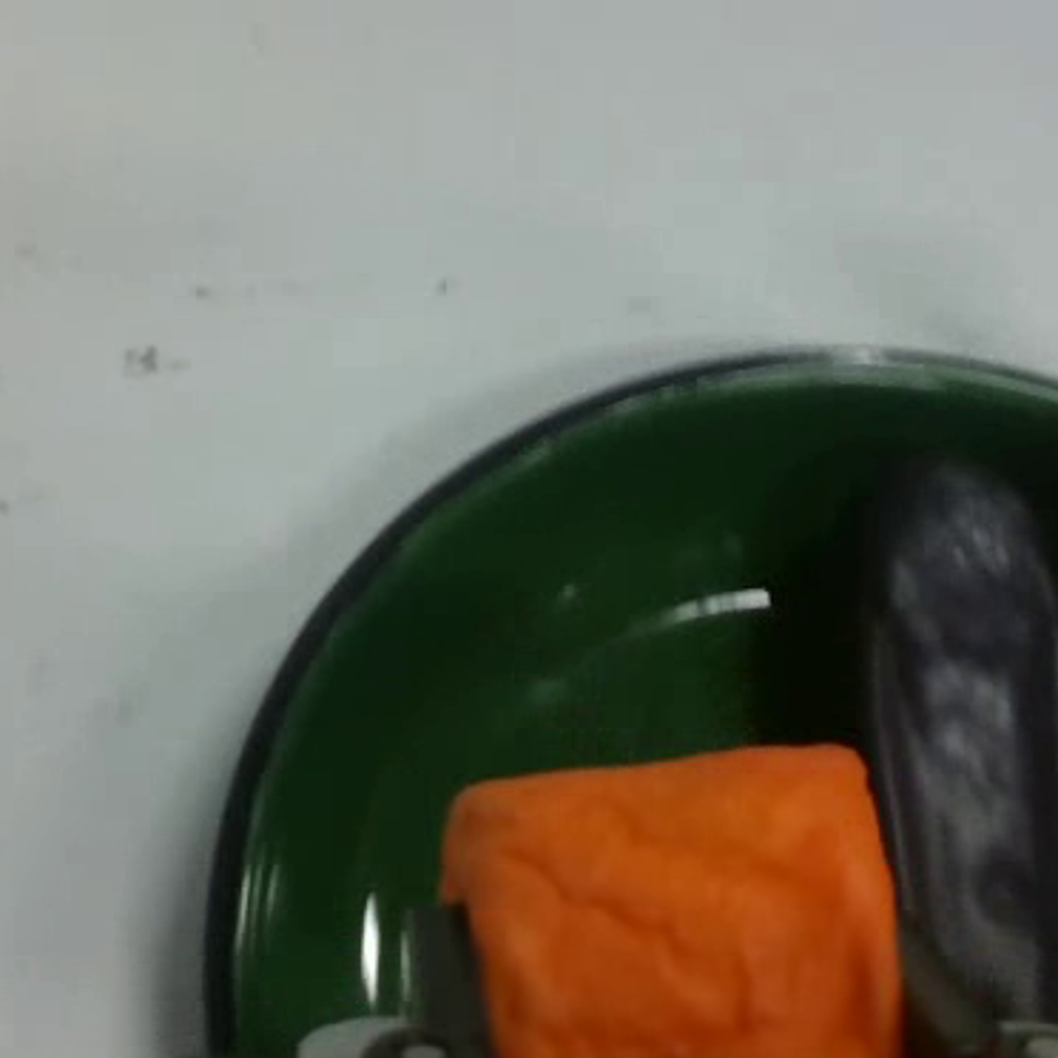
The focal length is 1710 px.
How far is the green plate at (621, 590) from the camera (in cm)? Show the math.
Actual size ≈ 17.6 cm
Edges: (213, 863), (1044, 380)
Apparent size = √((1044 - 213)² + (863 - 380)²) = 961 px
Distance = focal length · actual size / apparent size = 1710 · 17.6 / 961 = 31.3 cm
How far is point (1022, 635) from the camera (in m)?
0.282
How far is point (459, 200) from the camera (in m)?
0.360
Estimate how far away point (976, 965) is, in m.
0.263
